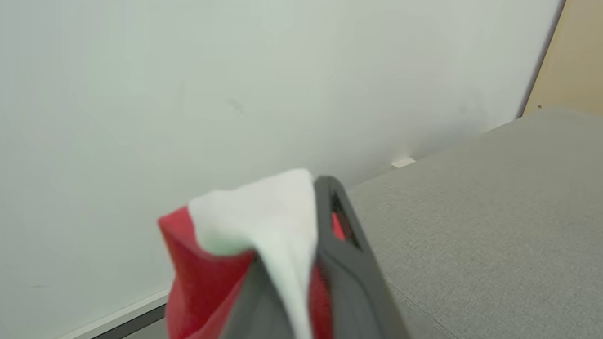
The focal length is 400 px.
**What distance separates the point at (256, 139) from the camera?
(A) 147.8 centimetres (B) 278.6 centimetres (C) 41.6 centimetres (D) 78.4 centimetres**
(D) 78.4 centimetres

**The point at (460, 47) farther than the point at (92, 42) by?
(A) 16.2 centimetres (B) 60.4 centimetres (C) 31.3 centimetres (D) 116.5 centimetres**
(B) 60.4 centimetres

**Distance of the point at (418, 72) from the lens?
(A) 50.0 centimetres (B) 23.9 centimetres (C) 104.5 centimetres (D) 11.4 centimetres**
(C) 104.5 centimetres

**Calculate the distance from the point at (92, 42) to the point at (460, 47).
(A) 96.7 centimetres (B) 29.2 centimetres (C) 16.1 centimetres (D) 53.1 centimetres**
(A) 96.7 centimetres

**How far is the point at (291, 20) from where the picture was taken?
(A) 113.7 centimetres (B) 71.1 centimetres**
(B) 71.1 centimetres

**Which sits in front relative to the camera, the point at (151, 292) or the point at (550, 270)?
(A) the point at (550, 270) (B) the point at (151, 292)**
(A) the point at (550, 270)

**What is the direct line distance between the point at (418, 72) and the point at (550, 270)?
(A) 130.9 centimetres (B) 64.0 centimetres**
(B) 64.0 centimetres

